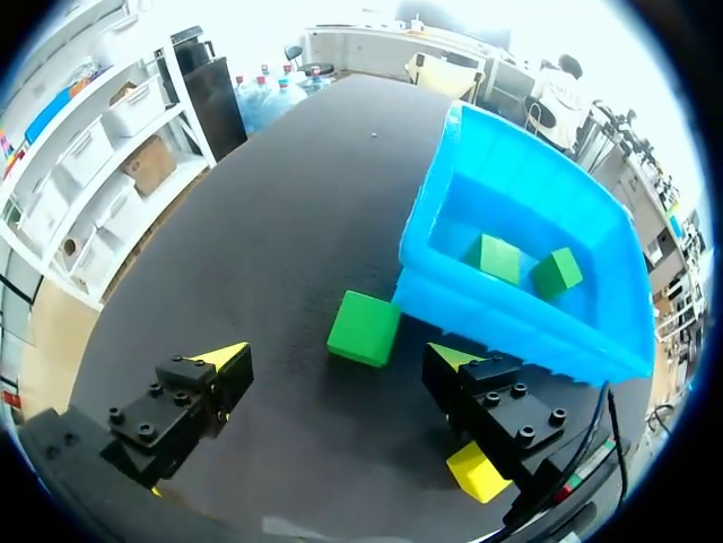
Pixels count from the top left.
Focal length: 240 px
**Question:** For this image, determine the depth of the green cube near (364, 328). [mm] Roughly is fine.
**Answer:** 109 mm

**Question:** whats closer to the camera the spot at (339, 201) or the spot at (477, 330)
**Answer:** the spot at (477, 330)

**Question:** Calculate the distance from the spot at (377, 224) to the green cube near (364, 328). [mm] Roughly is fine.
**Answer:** 91 mm

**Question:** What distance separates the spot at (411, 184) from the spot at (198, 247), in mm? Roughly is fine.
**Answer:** 189 mm

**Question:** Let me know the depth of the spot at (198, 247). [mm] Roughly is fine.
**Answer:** 167 mm

